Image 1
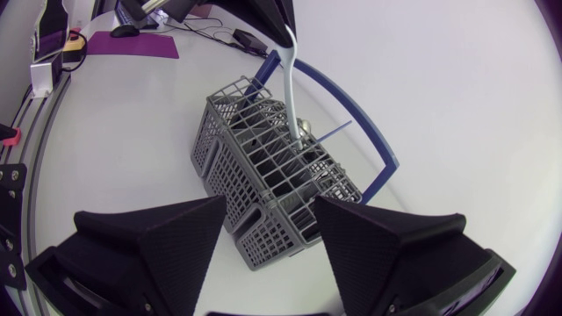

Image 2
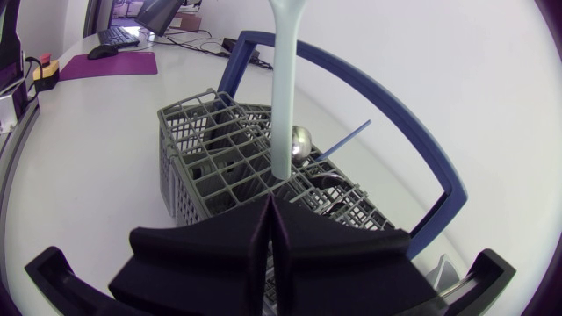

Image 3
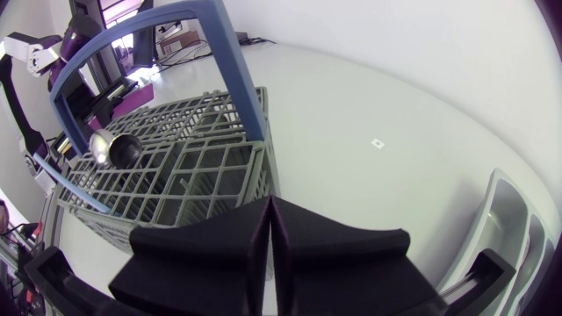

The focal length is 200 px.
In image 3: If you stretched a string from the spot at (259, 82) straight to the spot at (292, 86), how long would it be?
Roughly 3.8 inches in a straight line.
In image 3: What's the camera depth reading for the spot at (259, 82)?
Roughly 19.3 inches.
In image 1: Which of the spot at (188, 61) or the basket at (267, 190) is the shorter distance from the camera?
The basket at (267, 190) is nearer the lens.
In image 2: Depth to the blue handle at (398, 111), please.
Somewhere near 3.3 inches.
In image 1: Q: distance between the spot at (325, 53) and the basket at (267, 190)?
Roughly 31.5 inches.
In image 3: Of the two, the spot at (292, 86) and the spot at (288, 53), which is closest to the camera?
The nearer one is the spot at (292, 86).
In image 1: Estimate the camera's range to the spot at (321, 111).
Somewhere near 31.0 inches.
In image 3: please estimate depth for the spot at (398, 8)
Looks like 12.4 inches.
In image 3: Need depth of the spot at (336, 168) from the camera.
The spot at (336, 168) sits about 9.9 inches away.
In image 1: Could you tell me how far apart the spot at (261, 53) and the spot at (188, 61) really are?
Roughly 20.5 inches in a straight line.
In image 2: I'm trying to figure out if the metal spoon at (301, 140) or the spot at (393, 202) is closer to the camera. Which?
The metal spoon at (301, 140), I think.
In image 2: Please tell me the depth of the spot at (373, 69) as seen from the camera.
It's roughly 22.3 inches from the lens.
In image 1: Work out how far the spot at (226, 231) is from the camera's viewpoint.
I'd say 10.0 inches.
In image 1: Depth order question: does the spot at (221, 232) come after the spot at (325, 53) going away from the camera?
no
